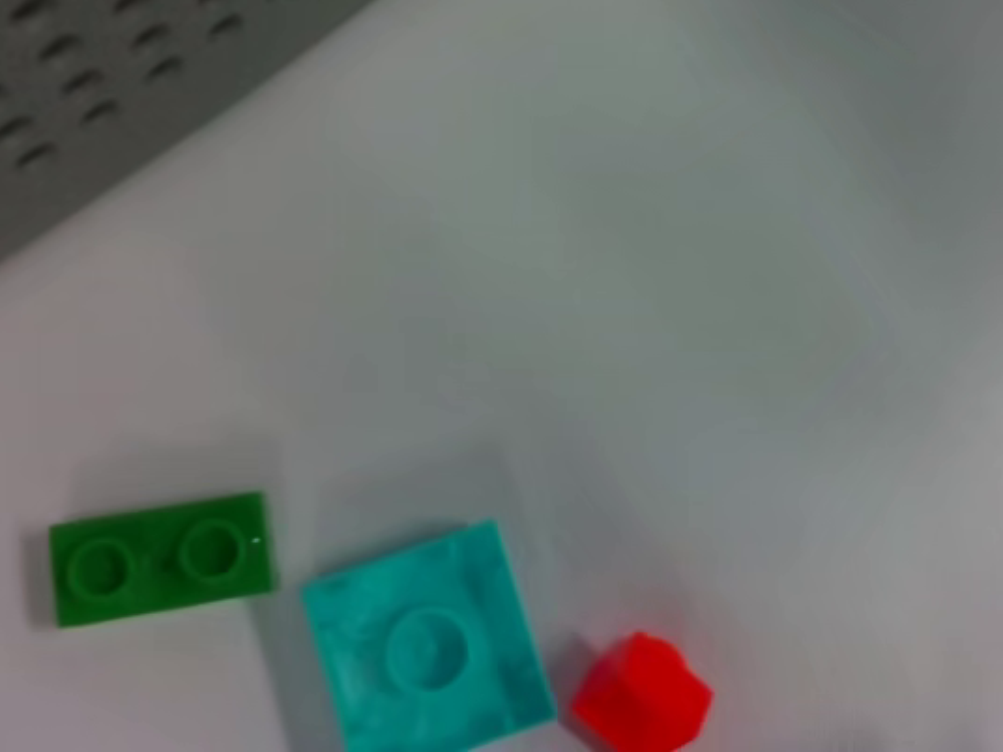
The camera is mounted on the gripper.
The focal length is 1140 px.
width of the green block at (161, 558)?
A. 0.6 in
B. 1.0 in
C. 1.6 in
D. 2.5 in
A
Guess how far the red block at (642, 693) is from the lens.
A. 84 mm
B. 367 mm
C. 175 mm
C
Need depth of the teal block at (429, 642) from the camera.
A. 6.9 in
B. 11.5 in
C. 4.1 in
A
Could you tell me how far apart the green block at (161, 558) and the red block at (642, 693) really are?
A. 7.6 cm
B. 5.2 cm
A
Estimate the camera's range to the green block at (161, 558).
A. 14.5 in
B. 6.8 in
B
